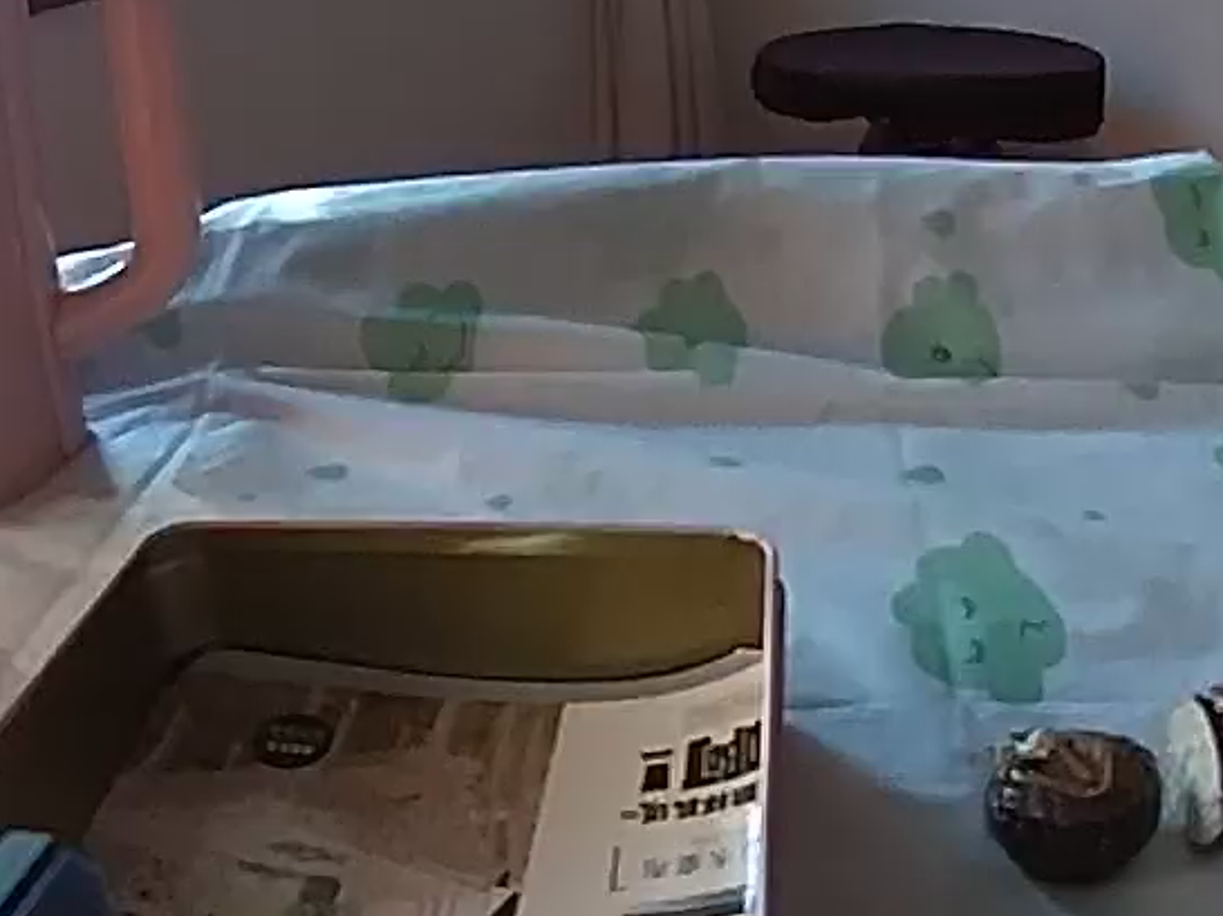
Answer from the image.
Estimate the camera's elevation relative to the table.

About 19.1 centimetres

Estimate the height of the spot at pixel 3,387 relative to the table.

About 3.3 centimetres

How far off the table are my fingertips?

About 10.2 centimetres

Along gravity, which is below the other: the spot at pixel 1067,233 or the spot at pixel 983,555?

The spot at pixel 983,555

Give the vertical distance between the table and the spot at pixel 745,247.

About 3.7 centimetres

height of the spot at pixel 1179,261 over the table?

About 3.5 centimetres

